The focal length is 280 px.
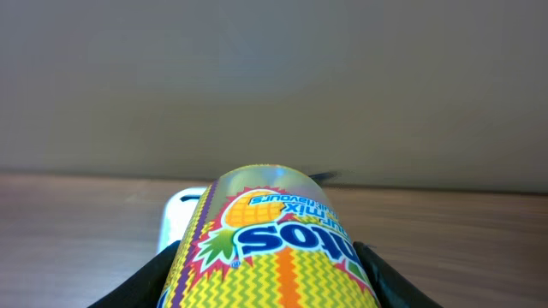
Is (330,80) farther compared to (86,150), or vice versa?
(86,150)

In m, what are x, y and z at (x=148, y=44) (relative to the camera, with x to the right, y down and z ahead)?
(-0.119, -0.106, 0.267)

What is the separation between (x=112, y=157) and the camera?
0.423m

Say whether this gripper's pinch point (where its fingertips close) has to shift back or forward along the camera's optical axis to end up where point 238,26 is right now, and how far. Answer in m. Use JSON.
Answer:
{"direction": "forward", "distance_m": 0.147}

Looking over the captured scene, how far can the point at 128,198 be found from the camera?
0.409 m

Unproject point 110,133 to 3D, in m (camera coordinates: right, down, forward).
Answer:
(-0.222, -0.028, 0.379)

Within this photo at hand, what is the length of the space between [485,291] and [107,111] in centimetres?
47.2

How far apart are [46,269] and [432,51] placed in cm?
49.9

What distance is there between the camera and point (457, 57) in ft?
0.767

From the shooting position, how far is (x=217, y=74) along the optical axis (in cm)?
28.3

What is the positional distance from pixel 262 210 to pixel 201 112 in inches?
10.77

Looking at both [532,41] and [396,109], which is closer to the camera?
[532,41]

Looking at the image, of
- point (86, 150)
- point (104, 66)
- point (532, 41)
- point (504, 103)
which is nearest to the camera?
point (532, 41)

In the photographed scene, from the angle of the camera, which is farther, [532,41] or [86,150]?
[86,150]

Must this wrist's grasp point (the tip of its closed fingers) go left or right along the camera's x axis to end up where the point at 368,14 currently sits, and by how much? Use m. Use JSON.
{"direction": "right", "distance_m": 0.077}

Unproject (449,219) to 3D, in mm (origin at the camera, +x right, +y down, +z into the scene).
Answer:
(215, 80, 333)

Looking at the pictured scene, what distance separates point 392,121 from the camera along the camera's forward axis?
0.296 metres

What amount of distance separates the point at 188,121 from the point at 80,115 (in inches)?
5.94

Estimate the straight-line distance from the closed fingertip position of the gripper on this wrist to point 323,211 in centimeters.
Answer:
2.7

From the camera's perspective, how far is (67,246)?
0.369m

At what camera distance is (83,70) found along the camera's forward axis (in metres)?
0.304

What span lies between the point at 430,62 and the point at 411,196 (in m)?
0.184

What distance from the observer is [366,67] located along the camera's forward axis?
253 millimetres

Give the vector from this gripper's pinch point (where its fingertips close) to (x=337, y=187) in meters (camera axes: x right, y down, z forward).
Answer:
(0.091, 0.013, 0.285)

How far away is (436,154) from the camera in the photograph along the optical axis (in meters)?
0.324

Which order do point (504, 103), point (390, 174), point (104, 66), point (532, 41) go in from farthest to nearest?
1. point (390, 174)
2. point (104, 66)
3. point (504, 103)
4. point (532, 41)

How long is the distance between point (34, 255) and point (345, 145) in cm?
43.1
